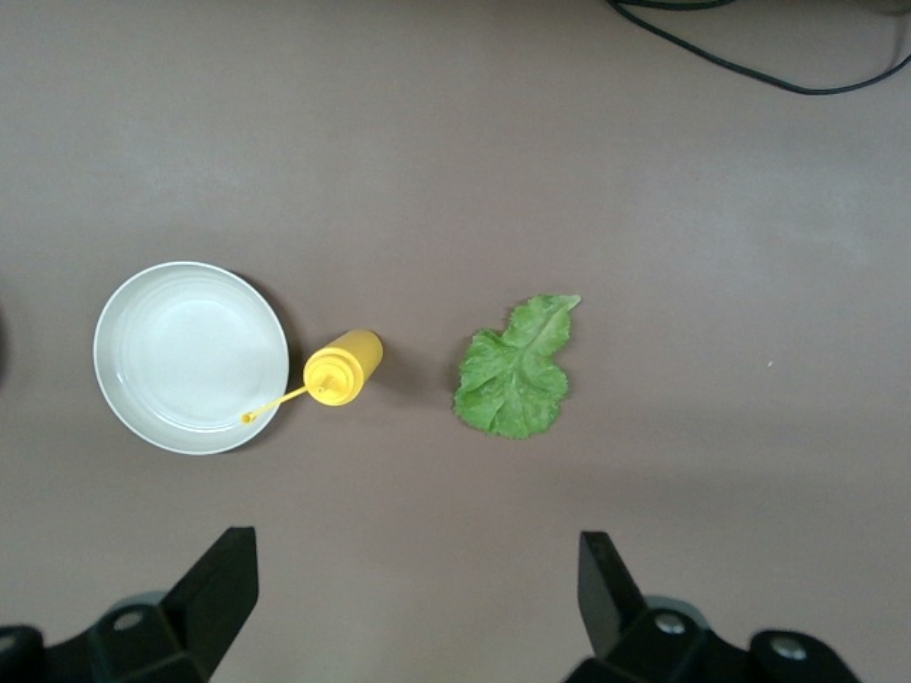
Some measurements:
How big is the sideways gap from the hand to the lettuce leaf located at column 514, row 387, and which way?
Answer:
Roughly 7.2 centimeters right for the lettuce leaf located at column 514, row 387.
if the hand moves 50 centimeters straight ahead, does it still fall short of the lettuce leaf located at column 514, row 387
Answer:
no
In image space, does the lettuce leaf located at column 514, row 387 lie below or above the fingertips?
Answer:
In the image, the lettuce leaf located at column 514, row 387 is above the fingertips.
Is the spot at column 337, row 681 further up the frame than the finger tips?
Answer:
No.
